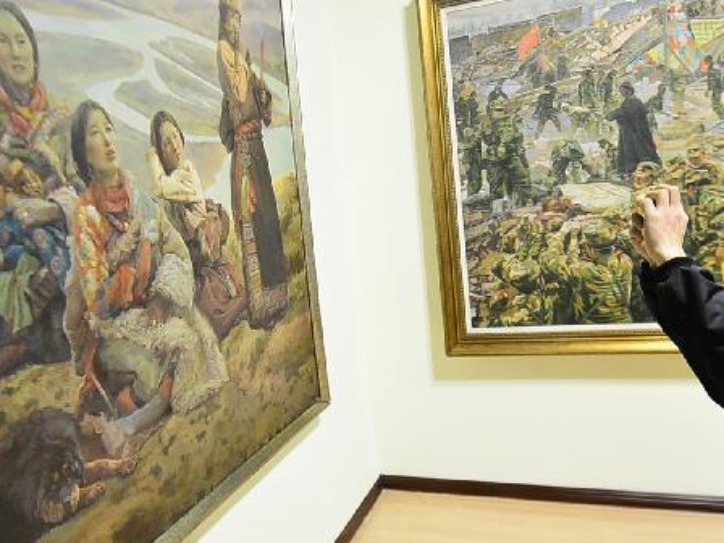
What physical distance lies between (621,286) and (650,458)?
34.0 inches

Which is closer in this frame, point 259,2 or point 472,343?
point 259,2

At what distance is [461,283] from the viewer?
298cm

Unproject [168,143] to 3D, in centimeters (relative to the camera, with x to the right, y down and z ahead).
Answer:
(-56, -37, 170)

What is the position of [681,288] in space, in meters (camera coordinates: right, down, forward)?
(0.56, 0.03, 1.06)

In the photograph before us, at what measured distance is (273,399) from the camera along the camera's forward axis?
7.24ft

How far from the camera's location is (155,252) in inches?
64.1

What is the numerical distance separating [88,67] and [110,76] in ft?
0.24

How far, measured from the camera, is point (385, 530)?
294 cm

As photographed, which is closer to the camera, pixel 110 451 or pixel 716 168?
pixel 110 451

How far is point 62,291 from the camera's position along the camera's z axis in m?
1.32

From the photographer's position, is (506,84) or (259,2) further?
(506,84)

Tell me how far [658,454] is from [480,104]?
1880 millimetres

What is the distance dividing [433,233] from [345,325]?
65cm

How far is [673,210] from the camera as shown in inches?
45.5

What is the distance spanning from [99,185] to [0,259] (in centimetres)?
33

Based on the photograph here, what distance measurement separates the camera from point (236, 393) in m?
1.98

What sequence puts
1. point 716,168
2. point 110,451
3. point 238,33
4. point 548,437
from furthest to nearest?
point 548,437 > point 716,168 > point 238,33 > point 110,451

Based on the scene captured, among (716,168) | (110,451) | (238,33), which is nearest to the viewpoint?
(110,451)

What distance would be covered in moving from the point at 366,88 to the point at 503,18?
0.74 metres

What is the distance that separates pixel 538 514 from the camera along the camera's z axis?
2.98 m

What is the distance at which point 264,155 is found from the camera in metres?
2.21

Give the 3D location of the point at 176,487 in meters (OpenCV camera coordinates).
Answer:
(-0.52, 0.60, 1.68)
